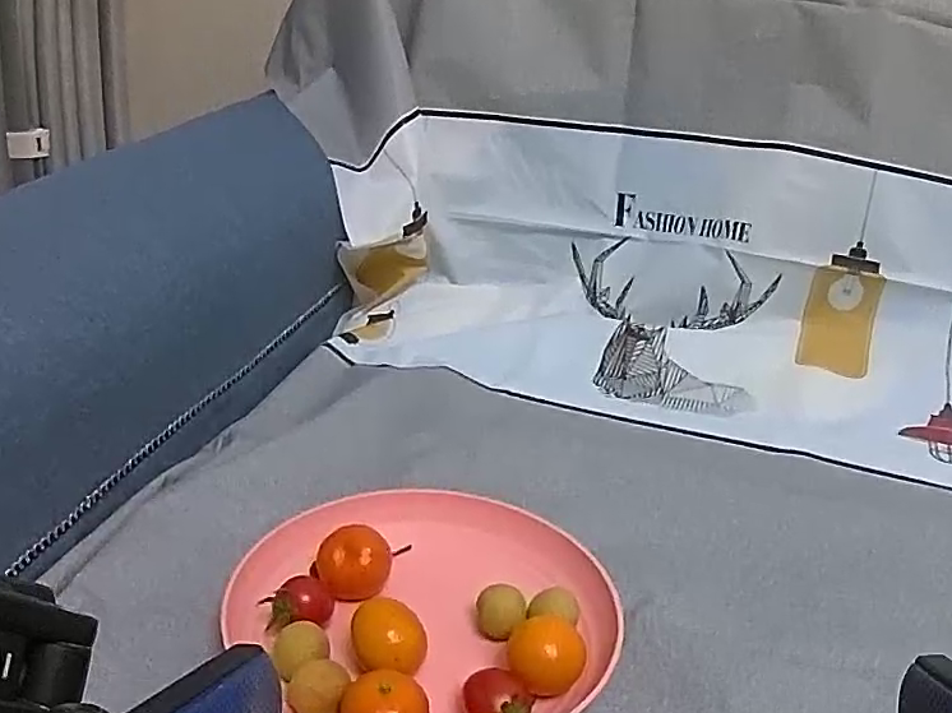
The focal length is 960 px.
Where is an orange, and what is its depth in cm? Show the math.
Location: (548, 652)
Edges: (519, 624), (576, 681)
Span in pixels = √((576 − 519)² + (681 − 624)²) = 81 px
True span ≈ 3.8 cm
Depth = focal length × true span ÷ span in pixels = 960 × 3.8 ÷ 81 = 45.0 cm
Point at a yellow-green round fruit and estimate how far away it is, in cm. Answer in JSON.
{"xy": [299, 640], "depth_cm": 43.5}
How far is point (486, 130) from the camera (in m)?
0.785
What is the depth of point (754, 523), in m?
0.598
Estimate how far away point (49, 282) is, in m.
0.469
